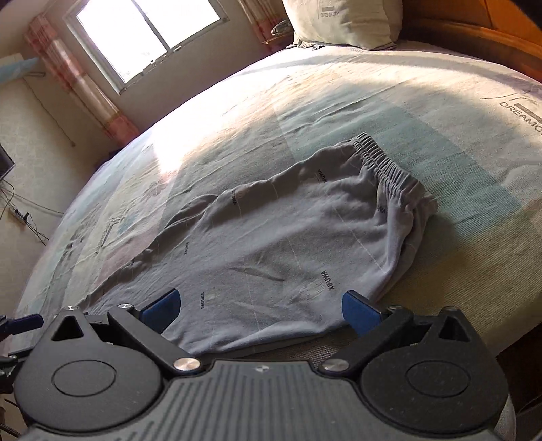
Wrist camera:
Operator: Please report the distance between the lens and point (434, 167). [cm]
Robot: 19.6 cm.
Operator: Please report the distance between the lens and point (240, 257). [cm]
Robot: 25.2 cm.
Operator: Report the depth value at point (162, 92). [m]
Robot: 2.185 m.
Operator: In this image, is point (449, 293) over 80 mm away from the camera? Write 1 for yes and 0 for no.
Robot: 1
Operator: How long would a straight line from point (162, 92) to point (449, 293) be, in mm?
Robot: 2797 mm.
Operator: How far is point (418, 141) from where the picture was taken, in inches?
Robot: 8.9 in.
